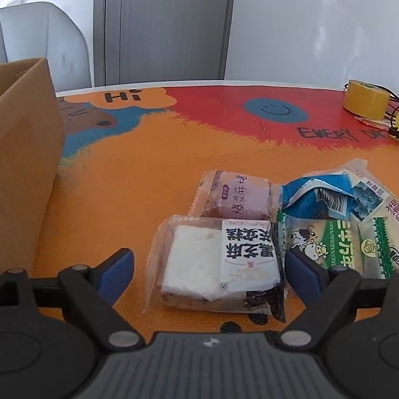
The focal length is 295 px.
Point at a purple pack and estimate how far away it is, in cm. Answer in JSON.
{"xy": [238, 195], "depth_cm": 19.7}
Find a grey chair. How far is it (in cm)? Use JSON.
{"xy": [17, 37], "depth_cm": 61.9}
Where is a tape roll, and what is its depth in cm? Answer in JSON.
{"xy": [366, 103], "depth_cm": 41.8}
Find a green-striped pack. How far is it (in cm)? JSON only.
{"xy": [340, 246], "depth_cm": 16.2}
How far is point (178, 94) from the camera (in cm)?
41.4
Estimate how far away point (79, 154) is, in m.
0.261
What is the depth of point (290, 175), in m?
0.266
